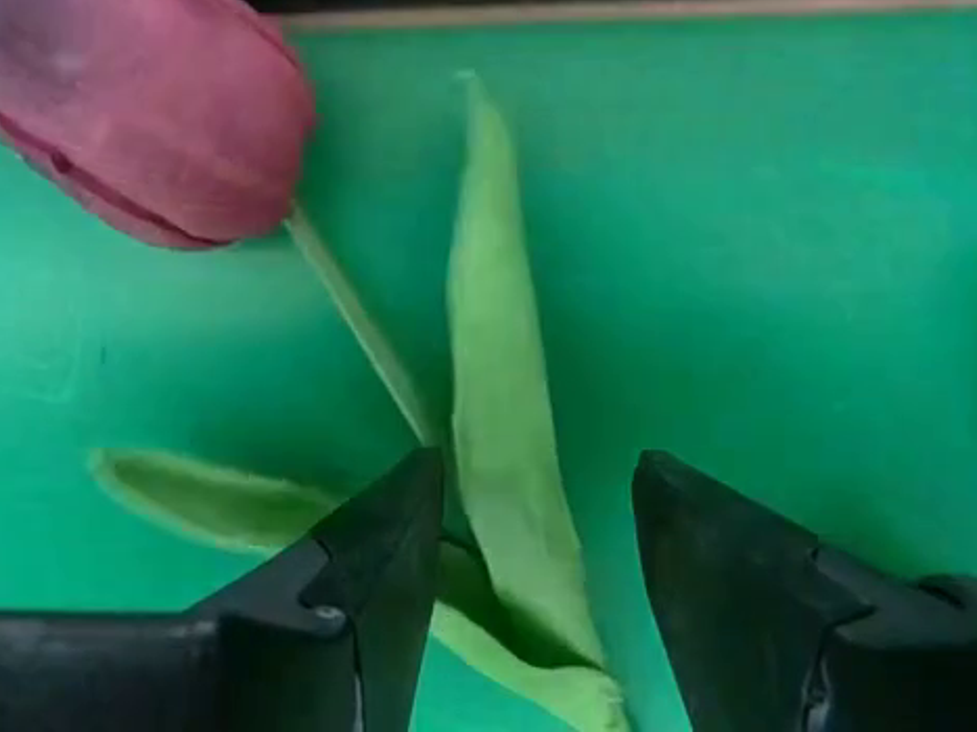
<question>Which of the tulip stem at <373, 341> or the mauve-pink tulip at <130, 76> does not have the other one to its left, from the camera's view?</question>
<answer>the mauve-pink tulip</answer>
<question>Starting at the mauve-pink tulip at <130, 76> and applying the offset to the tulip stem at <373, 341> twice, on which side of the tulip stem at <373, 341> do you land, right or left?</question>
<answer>right</answer>
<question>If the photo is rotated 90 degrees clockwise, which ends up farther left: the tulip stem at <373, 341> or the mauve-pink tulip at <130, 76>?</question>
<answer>the tulip stem</answer>
